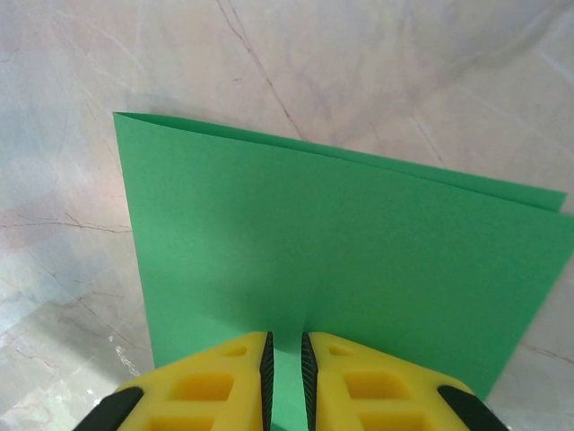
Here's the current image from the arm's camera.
the green paper located at column 278, row 237 distance from viewpoint = 0.08m
in-plane offset from the gripper axis to the green paper located at column 278, row 237 = Left 0.00m; up 0.03m
